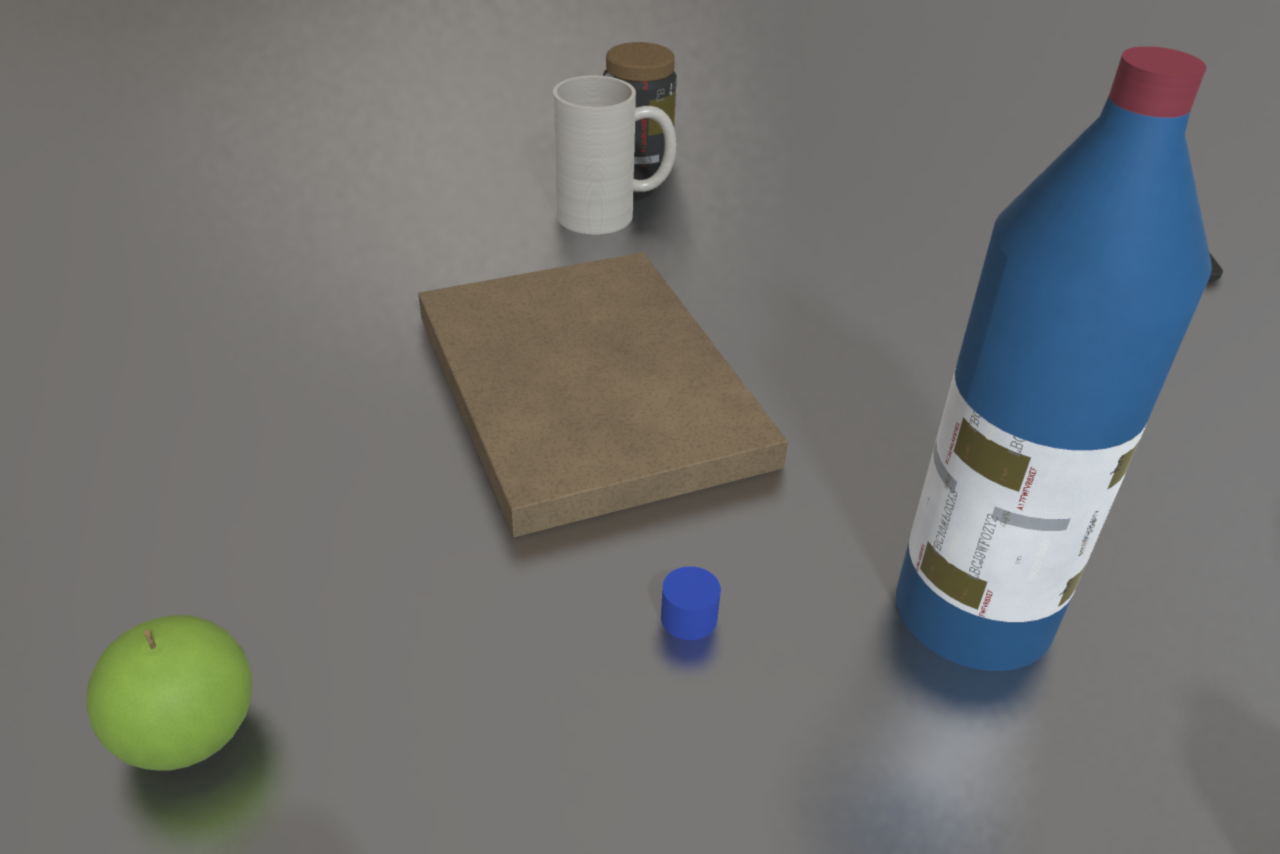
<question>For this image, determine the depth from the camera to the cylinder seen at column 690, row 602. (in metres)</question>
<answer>0.563</answer>
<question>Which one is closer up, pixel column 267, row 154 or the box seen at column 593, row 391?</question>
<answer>box seen at column 593, row 391</answer>
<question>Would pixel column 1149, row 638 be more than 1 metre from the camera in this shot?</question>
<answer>No</answer>
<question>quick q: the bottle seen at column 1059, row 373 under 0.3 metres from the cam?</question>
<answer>No</answer>
